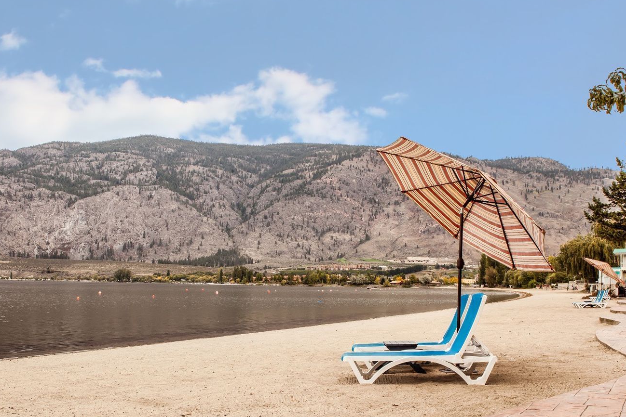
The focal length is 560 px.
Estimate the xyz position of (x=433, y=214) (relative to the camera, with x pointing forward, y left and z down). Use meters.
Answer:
(9.39, -2.01, 0.10)

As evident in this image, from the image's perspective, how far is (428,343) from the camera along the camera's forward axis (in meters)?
8.09

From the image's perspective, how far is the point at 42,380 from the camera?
8500 mm

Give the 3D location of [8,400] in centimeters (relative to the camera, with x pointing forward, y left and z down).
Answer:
(670, 372, 236)

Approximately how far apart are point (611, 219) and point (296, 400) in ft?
130

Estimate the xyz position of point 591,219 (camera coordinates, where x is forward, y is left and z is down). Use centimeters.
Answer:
(3991, -1978, 85)

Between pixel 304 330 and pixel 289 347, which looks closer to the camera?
pixel 289 347

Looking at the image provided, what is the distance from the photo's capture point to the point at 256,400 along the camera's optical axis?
21.2ft

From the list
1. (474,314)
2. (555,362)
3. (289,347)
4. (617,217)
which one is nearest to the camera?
(474,314)

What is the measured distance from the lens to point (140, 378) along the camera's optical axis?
8.49 meters

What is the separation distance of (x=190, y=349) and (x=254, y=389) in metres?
6.49

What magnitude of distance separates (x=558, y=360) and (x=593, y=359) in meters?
0.53

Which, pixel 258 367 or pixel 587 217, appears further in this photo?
pixel 587 217

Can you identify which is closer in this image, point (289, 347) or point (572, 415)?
point (572, 415)

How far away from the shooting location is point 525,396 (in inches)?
246

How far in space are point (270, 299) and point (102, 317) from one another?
106 ft

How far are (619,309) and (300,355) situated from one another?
15657mm

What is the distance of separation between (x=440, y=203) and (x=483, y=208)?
69 centimetres

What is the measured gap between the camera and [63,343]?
17700 millimetres

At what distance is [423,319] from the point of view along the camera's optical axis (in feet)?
81.4

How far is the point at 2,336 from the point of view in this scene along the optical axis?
19.7 m

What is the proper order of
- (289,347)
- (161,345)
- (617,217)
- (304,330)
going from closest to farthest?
(289,347) < (161,345) < (304,330) < (617,217)

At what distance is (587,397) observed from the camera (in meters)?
5.73
